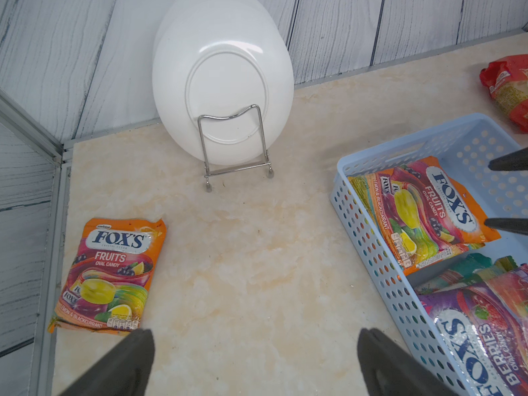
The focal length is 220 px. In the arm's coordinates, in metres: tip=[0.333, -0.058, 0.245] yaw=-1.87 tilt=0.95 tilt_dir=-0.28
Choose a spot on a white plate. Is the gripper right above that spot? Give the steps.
White plate: at (222, 65)
Where the gripper would land: (254, 333)
Offset right in the picture ≈ -0.034 m
Offset up in the picture ≈ 0.276 m
Picture right, in the arm's axes = (cos(yaw), sin(yaw)) = (cos(-1.87), sin(-1.87)) = (-0.295, -0.956)
Picture up, in the arm's axes = (-sin(yaw), cos(yaw)) = (0.956, -0.295)
Move = offset right × picture right + offset up × picture up = -0.034 × (-0.295, -0.956) + 0.276 × (0.956, -0.295) = (0.274, -0.049) m
New position = tip + move = (0.333, -0.058) + (0.274, -0.049) = (0.607, -0.107) m
Distance to move = √(0.274² + (-0.049)²) = 0.278 m
Lined up (within 0.02 m)? 0.278 ≥ 0.02, so no
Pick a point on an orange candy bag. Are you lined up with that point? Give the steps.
Orange candy bag: at (106, 287)
Where the gripper would land: (254, 333)
Offset right in the picture ≈ -0.204 m
Offset up in the picture ≈ 0.054 m
Picture right, in the arm's axes = (cos(yaw), sin(yaw)) = (cos(-1.87), sin(-1.87)) = (-0.295, -0.956)
Picture up, in the arm's axes = (-sin(yaw), cos(yaw)) = (0.956, -0.295)
Move = offset right × picture right + offset up × picture up = -0.204 × (-0.295, -0.956) + 0.054 × (0.956, -0.295) = (0.112, 0.179) m
New position = tip + move = (0.333, -0.058) + (0.112, 0.179) = (0.445, 0.121) m
Distance to move = √(0.112² + 0.179²) = 0.211 m
Lined up (within 0.02 m)? 0.211 ≥ 0.02, so no
